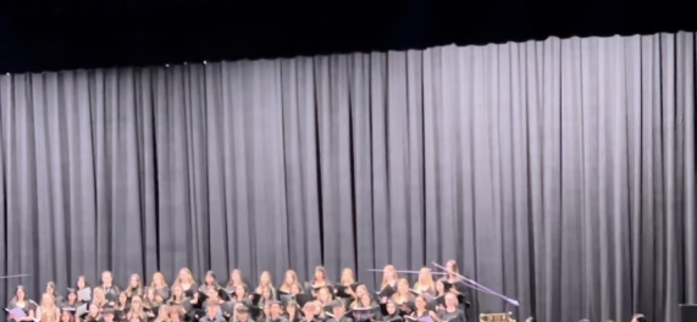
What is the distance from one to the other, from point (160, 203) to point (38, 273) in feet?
6.64

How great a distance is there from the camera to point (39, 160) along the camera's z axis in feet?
52.1

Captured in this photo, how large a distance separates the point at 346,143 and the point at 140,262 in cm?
323

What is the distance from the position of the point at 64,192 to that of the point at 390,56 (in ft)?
16.0

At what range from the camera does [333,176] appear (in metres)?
15.3

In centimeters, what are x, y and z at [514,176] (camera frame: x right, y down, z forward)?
(207, 20, 1462)

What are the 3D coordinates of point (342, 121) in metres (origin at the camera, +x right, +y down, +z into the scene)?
(-0.08, -0.52, 15.23)

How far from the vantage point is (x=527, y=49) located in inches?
580

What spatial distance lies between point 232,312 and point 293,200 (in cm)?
254

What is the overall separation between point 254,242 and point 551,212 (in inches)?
152

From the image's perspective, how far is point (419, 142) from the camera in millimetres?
14984

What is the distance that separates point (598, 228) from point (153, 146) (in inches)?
232

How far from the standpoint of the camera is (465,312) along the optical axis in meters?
13.2

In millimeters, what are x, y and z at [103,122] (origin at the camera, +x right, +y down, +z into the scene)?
(-3365, -532, 15739)

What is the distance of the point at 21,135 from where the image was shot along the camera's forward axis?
15.9 meters

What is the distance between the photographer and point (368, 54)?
15181mm

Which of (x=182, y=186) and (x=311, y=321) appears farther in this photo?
(x=182, y=186)

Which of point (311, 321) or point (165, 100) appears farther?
point (165, 100)

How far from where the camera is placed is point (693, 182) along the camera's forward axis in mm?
13772

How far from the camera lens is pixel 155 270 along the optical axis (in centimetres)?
1549
